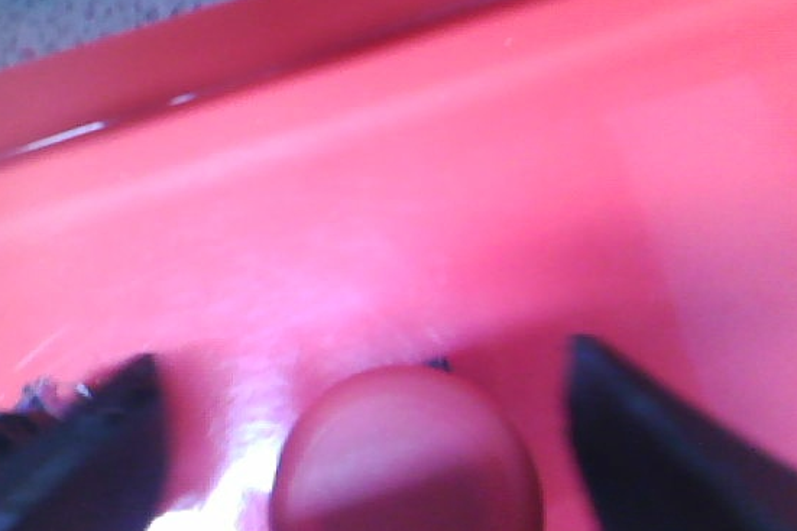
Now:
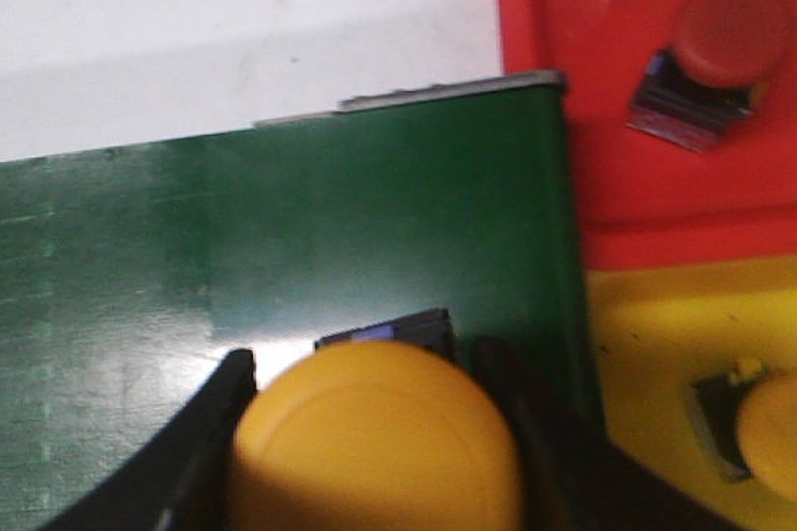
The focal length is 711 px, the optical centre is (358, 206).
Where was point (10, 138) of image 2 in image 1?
out of view
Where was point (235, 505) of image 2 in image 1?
on the gripper
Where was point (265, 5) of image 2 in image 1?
out of view
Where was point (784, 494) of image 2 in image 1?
out of view
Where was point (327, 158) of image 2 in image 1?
out of view
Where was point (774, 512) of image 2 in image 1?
out of view
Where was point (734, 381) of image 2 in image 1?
out of view
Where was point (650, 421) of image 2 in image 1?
out of view
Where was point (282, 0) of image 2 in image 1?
out of view
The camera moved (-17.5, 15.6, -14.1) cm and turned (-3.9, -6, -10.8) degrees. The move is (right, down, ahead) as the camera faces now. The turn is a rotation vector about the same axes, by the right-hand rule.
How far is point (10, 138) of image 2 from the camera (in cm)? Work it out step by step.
Match in image 1: out of view, so can't triangulate
Estimated depth ≈ 35.7 cm
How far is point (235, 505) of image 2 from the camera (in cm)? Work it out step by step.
Match in image 1: it moves with the camera, so can't triangulate
Estimated depth ≈ 8.2 cm
